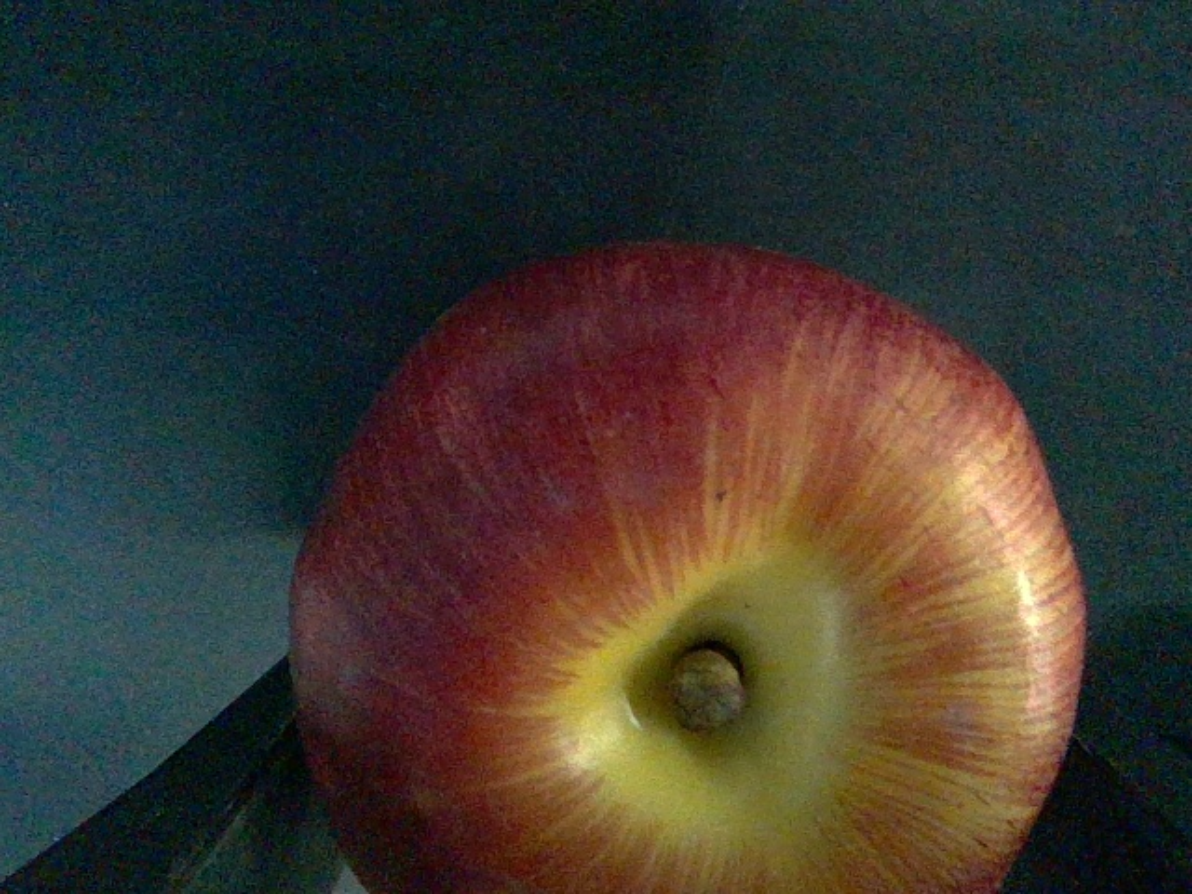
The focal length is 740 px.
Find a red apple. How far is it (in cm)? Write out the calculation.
Position in the image: (690, 596)
Endpoints: (297, 568), (1075, 568)
Size in pixels = 1075 - 297 = 778 px
Actual size ~ 6.9 cm
Distance from the camera = focal length * actual size / size in pixels = 740 * 6.9 / 778 = 6.6 cm
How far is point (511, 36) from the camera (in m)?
0.108
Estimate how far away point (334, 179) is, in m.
0.111
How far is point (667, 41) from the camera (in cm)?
10.9
